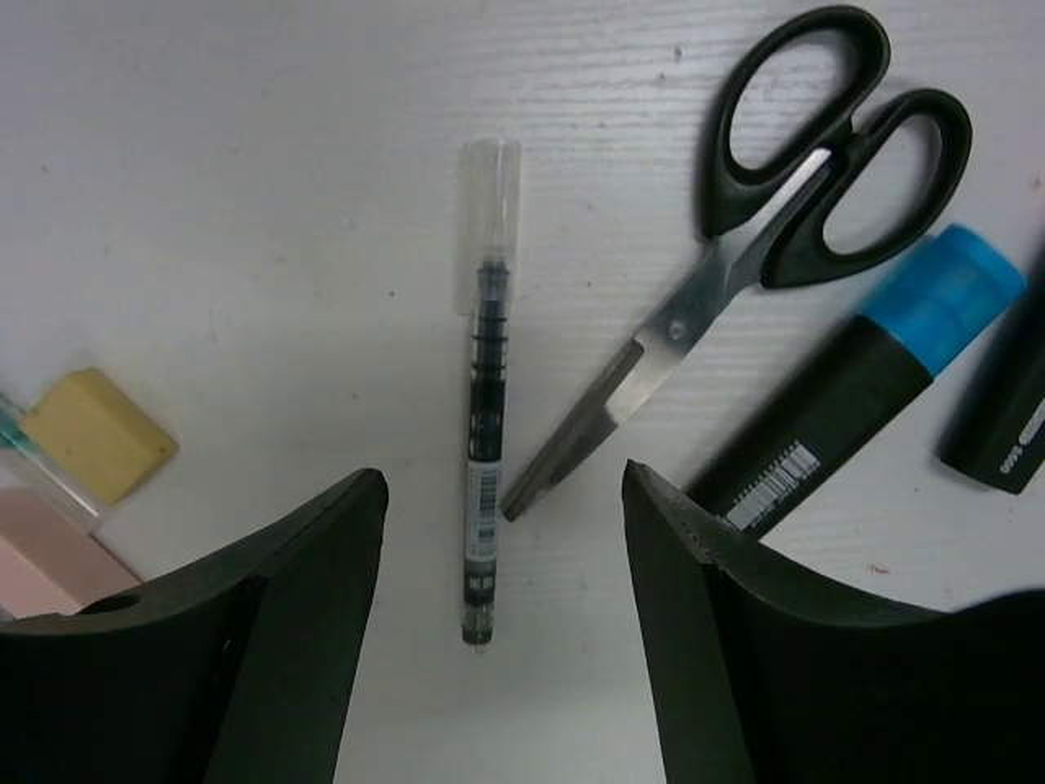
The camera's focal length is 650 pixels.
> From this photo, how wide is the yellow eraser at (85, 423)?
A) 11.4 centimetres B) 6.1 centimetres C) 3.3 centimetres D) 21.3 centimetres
C
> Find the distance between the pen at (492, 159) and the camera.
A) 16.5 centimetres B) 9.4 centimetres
A
